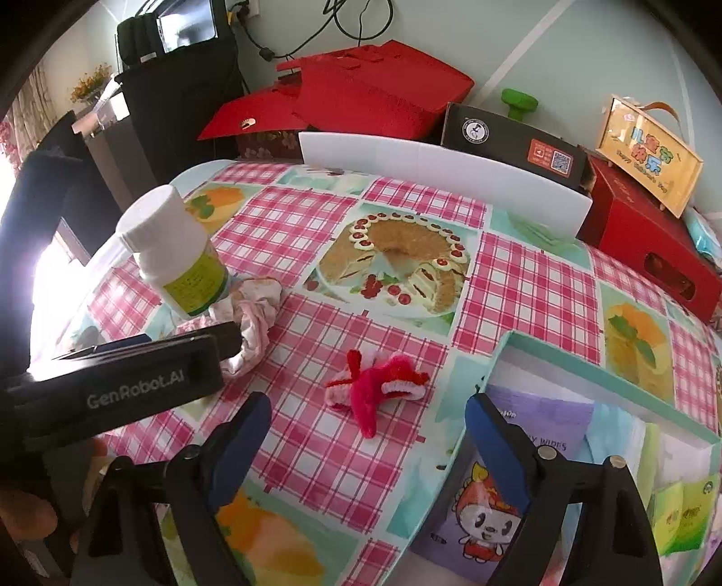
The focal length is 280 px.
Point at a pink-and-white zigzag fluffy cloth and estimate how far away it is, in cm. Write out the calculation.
Position in the image: (372, 379)
Opposite edges: (352, 412), (403, 354)
Apparent size = √((403 - 352)² + (412 - 354)²) = 77 px
Physical size ≈ 3.9 cm
Depth = focal length · physical size / apparent size = 280 · 3.9 / 77 = 14.2 cm
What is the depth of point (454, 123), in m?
0.245
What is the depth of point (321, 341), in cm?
17.9
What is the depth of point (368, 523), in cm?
11.5
